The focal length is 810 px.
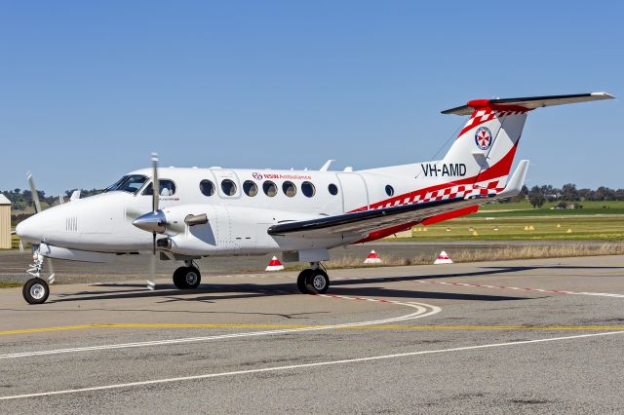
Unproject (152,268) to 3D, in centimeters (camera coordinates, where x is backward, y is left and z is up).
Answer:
(-1934, 379, -145)

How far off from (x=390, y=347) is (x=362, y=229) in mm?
10037

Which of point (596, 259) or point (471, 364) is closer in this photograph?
point (471, 364)

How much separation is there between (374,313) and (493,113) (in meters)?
11.3

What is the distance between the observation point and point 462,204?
20.4 metres

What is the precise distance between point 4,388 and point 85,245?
35.7 ft

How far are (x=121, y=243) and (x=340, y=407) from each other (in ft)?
43.0

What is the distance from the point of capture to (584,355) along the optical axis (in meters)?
10.5

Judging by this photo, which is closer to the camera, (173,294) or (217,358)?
(217,358)

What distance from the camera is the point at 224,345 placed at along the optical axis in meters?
11.9

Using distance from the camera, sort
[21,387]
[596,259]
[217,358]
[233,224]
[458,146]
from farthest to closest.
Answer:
[596,259] > [458,146] > [233,224] > [217,358] > [21,387]

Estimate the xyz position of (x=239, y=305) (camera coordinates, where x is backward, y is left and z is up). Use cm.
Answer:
(-1806, 161, -218)

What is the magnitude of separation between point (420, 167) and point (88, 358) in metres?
15.7

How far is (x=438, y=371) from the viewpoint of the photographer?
31.1ft

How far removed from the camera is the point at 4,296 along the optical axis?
2089cm

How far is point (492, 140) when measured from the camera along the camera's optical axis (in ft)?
82.8

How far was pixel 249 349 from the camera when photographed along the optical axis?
11.5 meters

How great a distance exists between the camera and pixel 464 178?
25.2 meters

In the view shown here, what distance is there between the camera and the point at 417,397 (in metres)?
8.09

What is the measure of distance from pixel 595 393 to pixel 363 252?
36.8m

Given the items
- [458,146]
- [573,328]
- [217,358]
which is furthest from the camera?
[458,146]

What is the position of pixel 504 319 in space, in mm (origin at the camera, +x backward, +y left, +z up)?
(-14742, -3491, -2024)

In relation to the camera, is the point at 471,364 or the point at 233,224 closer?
the point at 471,364
